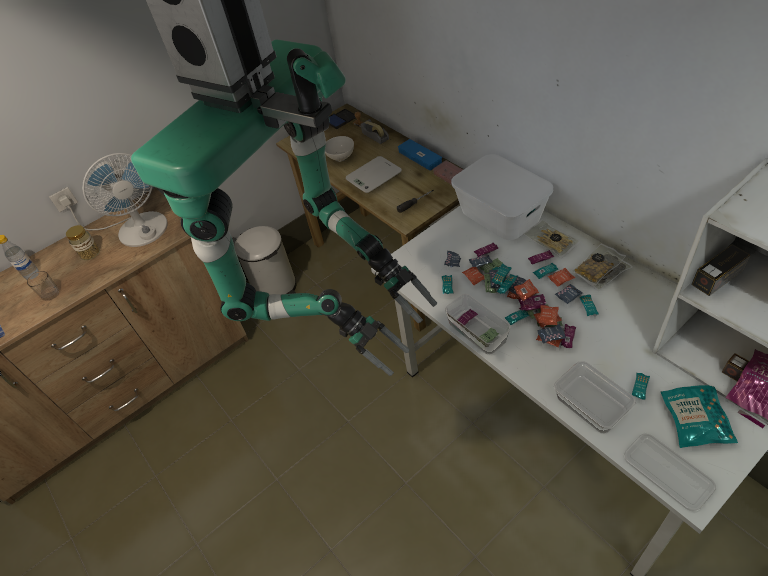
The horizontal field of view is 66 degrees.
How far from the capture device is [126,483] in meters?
2.656

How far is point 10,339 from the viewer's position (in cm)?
220.2

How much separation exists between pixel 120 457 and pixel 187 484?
38.9cm

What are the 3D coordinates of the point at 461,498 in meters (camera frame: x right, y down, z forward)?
(0.319, 0.867, 2.423)

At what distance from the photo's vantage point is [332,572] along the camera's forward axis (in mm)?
2296

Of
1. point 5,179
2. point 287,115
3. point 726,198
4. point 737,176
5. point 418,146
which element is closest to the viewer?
point 287,115

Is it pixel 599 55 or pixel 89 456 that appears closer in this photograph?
pixel 599 55

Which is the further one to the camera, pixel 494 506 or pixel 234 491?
pixel 234 491

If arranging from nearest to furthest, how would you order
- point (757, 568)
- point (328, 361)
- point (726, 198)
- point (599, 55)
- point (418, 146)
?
point (726, 198), point (599, 55), point (757, 568), point (418, 146), point (328, 361)

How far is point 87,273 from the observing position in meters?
2.391

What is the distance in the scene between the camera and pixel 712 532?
222.1cm

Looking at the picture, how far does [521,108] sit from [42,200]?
1958 mm

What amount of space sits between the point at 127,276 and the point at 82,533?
3.730ft

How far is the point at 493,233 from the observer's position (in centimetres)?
235.1

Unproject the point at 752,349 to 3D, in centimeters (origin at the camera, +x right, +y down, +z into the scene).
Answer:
(116.0, 19.4, 185.1)

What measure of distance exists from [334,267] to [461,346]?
3.004 ft

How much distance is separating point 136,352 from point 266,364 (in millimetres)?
633

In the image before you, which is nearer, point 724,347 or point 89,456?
point 724,347

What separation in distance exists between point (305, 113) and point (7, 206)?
1.775 meters

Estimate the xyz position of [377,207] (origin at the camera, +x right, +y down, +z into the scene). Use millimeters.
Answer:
(-28, -352, 2573)

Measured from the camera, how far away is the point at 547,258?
2212 millimetres

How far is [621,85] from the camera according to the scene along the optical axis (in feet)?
5.890

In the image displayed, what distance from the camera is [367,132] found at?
2.911 metres
